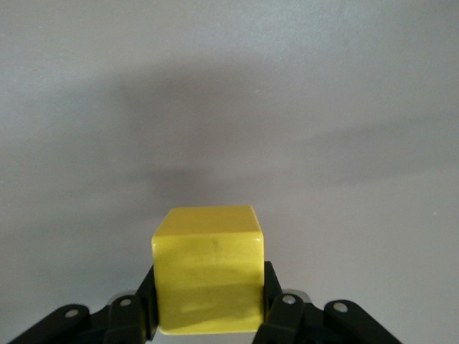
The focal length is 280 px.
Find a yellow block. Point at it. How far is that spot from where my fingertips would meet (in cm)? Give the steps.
Where the fingertips would meet: pixel (213, 274), depth ≈ 16.4 cm
Yellow block: pixel (209, 254), depth ≈ 12.8 cm
Forward = object depth - fingertip depth = 12.8 - 16.4 = -3.6 cm
Right of the fingertips ≈ 0.1 cm
Down from the fingertips ≈ -2.2 cm
Straight-line distance = √(forward² + right² + down²) = √((-3.6)² + 0.1² + (-2.2)²) = 4.2 cm
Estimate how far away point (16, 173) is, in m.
0.283
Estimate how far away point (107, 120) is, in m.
0.260
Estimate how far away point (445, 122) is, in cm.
25.4
